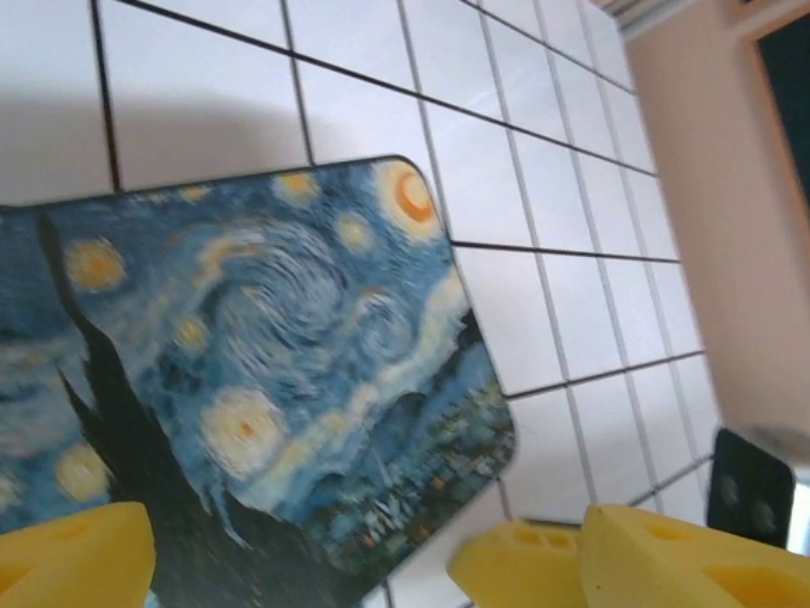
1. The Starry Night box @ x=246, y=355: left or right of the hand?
My answer: left.
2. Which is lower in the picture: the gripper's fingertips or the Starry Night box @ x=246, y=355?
The gripper's fingertips are lower in the picture.
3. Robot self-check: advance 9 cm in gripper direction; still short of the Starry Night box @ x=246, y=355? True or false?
False
